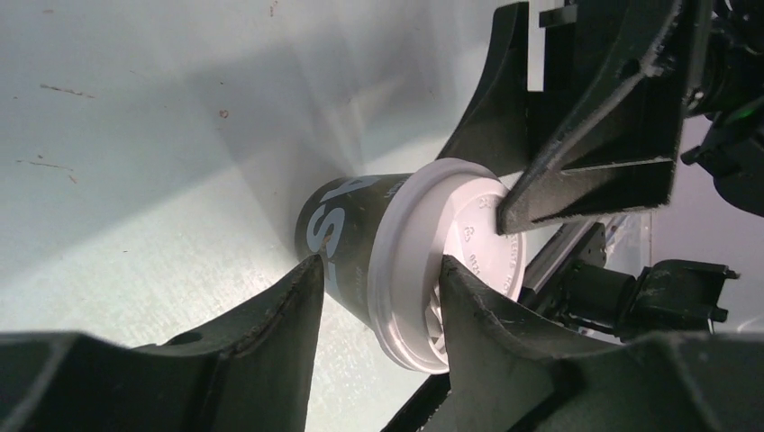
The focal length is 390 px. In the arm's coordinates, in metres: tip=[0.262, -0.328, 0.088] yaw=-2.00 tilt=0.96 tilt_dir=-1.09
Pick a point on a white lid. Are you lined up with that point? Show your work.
White lid: pixel (439, 220)
Going straight down, the gripper lands at: (379, 263)
Gap right in the image ≈ 0.009 m
Gap up in the image ≈ 0.019 m
Image right, in the arm's axes = (cos(yaw), sin(yaw)) = (cos(-2.00), sin(-2.00)) = (-0.416, -0.909)
Image up, in the arm's axes = (-sin(yaw), cos(yaw)) = (0.909, -0.416)
Move = gap right · image right + gap up · image up = 0.009 · (-0.416, -0.909) + 0.019 · (0.909, -0.416) = (0.014, -0.016) m
New position = tip + move = (0.262, -0.328) + (0.014, -0.016) = (0.276, -0.344) m
Length of the move = √(0.014² + (-0.016)²) = 0.021 m
Lined up (within 0.02 m)? 0.021 ≥ 0.02, so no
